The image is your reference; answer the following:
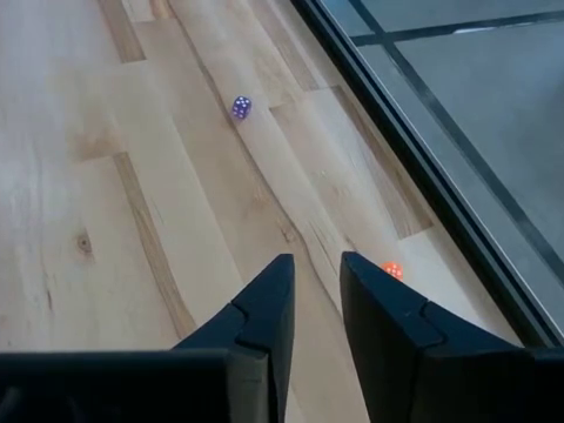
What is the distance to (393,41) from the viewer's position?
6.488ft

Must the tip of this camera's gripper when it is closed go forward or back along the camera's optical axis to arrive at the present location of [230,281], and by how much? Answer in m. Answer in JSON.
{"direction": "forward", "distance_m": 0.164}

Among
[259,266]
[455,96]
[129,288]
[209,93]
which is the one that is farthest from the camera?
[455,96]

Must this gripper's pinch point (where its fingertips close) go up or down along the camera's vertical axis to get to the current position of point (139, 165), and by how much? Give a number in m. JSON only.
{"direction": "up", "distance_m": 0.055}

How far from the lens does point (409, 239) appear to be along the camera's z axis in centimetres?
32.1

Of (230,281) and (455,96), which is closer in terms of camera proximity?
(230,281)

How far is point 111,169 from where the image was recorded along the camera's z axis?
11.60 inches

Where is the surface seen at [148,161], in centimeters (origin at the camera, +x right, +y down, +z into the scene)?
(-10.6, -4.0, 30.5)

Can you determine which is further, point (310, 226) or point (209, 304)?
point (310, 226)

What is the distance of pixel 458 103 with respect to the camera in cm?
184.5

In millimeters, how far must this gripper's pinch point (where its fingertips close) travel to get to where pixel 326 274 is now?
186

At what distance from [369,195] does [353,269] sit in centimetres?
25.1

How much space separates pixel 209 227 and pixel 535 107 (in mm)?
2239

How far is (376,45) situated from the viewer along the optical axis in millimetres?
1939

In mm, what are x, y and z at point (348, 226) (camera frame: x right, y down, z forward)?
(55, 12, 315)

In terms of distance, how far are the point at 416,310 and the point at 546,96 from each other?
249.6 cm

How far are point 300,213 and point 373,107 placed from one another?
0.473 feet

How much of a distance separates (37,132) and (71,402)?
32.4 centimetres

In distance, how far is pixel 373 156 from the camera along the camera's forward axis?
0.36 meters

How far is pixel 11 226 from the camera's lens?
0.26 metres

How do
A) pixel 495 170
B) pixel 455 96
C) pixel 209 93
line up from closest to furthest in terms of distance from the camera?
pixel 209 93
pixel 495 170
pixel 455 96

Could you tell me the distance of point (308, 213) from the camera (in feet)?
1.03

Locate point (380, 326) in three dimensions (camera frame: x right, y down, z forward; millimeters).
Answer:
(19, 22, 73)

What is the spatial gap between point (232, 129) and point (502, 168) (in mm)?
1710

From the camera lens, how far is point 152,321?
0.820ft

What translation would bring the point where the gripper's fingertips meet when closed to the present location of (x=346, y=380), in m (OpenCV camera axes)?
(0.031, 0.096, 0.148)

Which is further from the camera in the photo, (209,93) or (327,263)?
(209,93)
